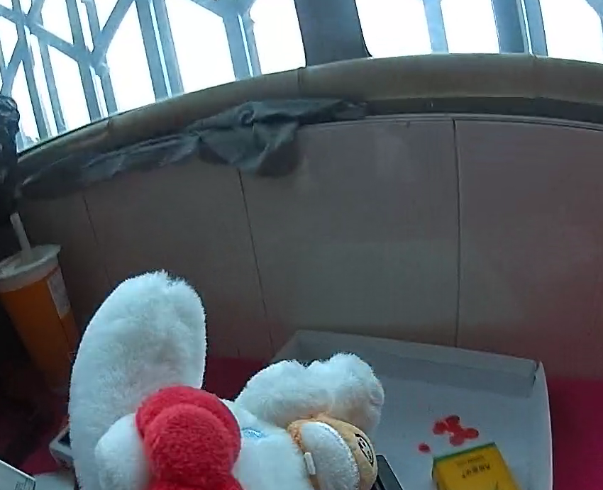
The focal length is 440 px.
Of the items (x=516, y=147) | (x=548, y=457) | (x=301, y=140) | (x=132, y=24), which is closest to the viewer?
(x=548, y=457)

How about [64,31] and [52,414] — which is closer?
[52,414]

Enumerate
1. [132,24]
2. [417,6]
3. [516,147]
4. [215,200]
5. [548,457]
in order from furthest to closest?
[132,24]
[417,6]
[215,200]
[516,147]
[548,457]

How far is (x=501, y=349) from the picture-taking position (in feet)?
1.30

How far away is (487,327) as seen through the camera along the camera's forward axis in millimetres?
393

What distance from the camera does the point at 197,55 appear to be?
1.997 ft

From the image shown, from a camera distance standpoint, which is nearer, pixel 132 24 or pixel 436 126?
pixel 436 126

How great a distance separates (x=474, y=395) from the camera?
0.37 metres

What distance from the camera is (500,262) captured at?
1.216 feet

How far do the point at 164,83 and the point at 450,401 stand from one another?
22.77 inches

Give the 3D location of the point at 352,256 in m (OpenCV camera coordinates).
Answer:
(0.047, 0.010, 0.408)

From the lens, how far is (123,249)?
46.9 cm

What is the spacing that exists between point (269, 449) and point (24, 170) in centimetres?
53.7

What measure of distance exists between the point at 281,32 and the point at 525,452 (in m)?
0.57

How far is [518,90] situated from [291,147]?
0.710 ft

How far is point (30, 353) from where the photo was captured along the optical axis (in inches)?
16.62

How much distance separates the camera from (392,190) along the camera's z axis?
1.240 ft

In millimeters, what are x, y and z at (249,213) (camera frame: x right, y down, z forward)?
(-49, -31, 419)

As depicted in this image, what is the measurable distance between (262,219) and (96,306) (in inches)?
10.31

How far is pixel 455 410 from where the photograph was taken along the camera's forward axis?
359mm

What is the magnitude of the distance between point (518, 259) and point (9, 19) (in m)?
0.93

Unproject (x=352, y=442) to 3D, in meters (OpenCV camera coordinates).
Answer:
(0.012, 0.043, 0.089)

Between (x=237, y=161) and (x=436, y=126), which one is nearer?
(x=436, y=126)
